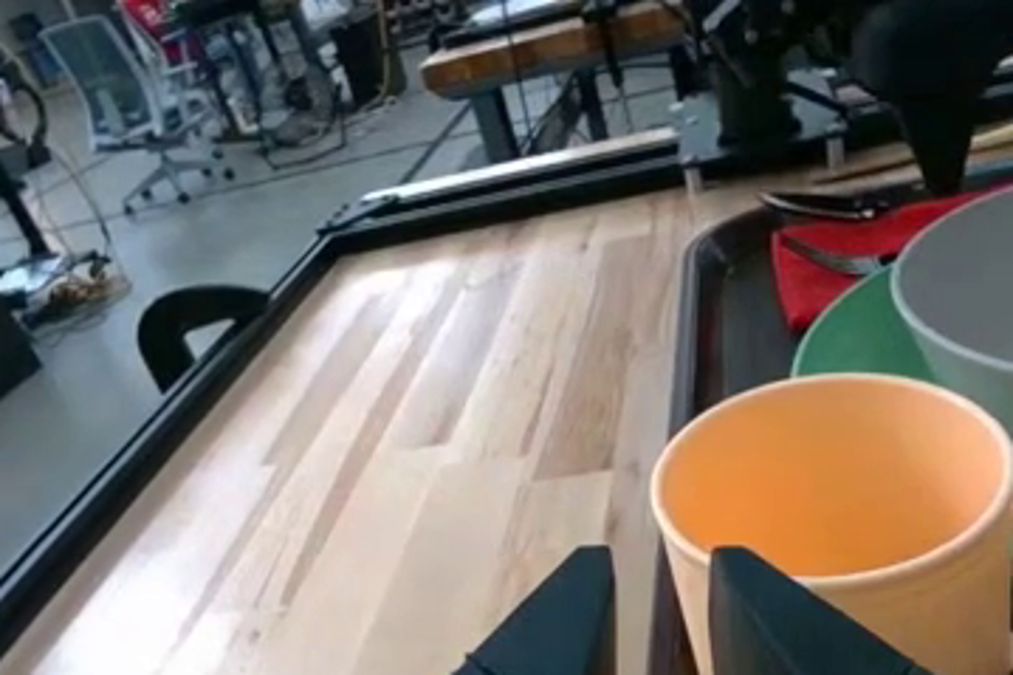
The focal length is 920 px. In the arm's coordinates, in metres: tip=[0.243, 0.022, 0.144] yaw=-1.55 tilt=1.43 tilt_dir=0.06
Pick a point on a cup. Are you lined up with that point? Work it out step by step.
Cup: pixel (845, 473)
Where the gripper would land if lowered vertically: below the picture
Gap right in the picture ≈ 0.044 m
Gap up in the picture ≈ 0.132 m
Picture right, in the arm's axes = (cos(yaw), sin(yaw)) = (cos(-1.55), sin(-1.55)) = (0.021, -1.000)
Picture up, in the arm's axes = (-sin(yaw), cos(yaw)) = (1.000, 0.021)
Move = gap right × picture right + gap up × picture up = 0.044 × (0.021, -1.000) + 0.132 × (1.000, 0.021) = (0.133, -0.041) m
New position = tip + move = (0.243, 0.022) + (0.133, -0.041) = (0.376, -0.019) m
Length of the move = √(0.133² + (-0.041)²) = 0.139 m
Lined up (within 0.02 m)? 0.139 ≥ 0.02, so no
